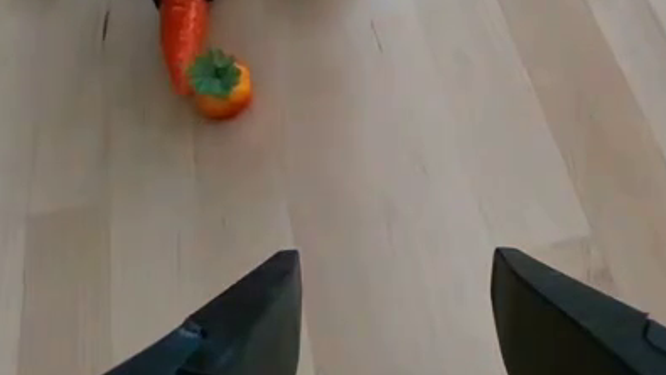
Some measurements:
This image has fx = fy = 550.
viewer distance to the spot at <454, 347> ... 10 inches.
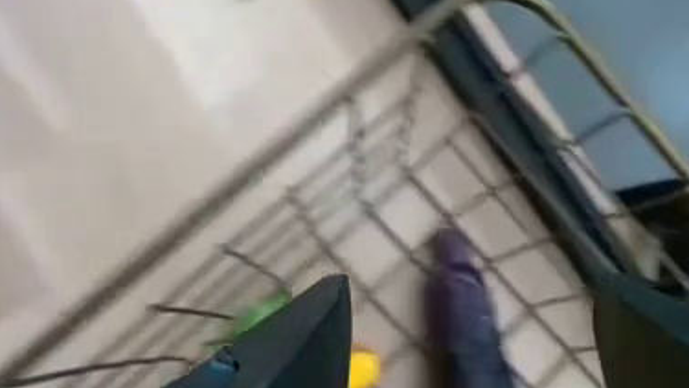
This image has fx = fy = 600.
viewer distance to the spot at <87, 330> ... 10 inches.
